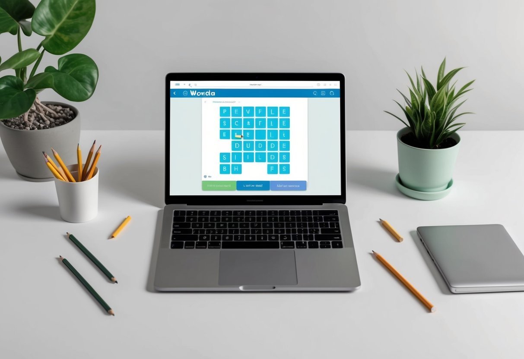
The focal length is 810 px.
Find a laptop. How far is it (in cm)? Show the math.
Location: (256, 184)
Edges: (251, 74), (259, 291)
Apparent span = √((259 - 251)² + (291 - 74)²) = 217 px
Real span ≈ 36.2 cm
Distance from the camera = focal length × real span / apparent span = 810 × 36.2 / 217 = 135.1 cm
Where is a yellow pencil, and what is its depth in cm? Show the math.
Location: (405, 282)
Edges: (371, 250), (434, 311)
Apparent span = √((434 - 371)² + (311 - 250)²) = 88 px
Real span ≈ 12.7 cm
Distance from the camera = focal length × real span / apparent span = 810 × 12.7 / 88 = 116.9 cm
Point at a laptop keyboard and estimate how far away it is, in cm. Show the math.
Location: (255, 230)
Edges: (172, 230), (339, 230)
Apparent span = 339 - 172 = 167 px
Real span ≈ 26.5 cm
Distance from the camera = focal length × real span / apparent span = 810 × 26.5 / 167 = 128.5 cm
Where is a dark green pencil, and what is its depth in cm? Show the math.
Location: (87, 286)
Edges: (60, 256), (113, 315)
Apparent span = √((113 - 60)² + (315 - 256)²) = 79 px
Real span ≈ 11.6 cm
Distance from the camera = focal length × real span / apparent span = 810 × 11.6 / 79 = 118.9 cm
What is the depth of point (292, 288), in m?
1.176
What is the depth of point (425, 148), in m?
1.359
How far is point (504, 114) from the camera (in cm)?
166.1
